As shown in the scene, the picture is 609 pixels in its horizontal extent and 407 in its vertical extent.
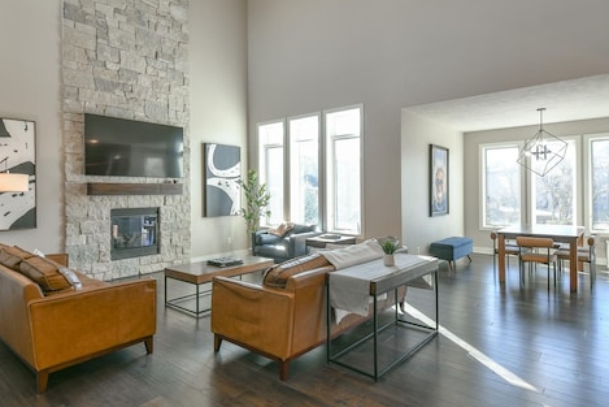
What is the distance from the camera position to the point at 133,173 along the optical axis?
620cm

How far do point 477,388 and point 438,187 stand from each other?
5.12m

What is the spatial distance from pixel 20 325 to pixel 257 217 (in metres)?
5.35

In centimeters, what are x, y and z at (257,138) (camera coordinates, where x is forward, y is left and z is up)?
(816, 101, 140)

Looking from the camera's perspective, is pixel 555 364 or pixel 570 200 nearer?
pixel 555 364

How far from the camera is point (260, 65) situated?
8066 mm

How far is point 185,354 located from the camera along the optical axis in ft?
10.8

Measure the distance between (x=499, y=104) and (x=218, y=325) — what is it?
520cm

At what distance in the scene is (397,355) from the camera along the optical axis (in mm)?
3248

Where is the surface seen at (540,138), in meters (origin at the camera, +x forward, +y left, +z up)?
(7.13, -4.35, 1.20)

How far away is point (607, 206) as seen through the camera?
22.7 ft

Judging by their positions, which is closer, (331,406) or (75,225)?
(331,406)

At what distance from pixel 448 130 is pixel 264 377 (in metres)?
6.60

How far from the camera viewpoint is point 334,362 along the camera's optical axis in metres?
3.12

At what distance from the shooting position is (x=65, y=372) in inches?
118

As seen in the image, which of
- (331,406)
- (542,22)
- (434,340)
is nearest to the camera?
(331,406)

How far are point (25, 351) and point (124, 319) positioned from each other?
0.66 meters

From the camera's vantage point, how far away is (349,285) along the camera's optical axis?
2.97 m

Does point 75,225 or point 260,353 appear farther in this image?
point 75,225

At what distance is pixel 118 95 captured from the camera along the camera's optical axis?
19.8ft

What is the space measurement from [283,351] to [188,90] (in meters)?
5.72

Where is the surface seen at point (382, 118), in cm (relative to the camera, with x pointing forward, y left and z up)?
(642, -130, 142)

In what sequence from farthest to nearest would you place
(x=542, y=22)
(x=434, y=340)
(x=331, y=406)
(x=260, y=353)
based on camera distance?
(x=542, y=22)
(x=434, y=340)
(x=260, y=353)
(x=331, y=406)
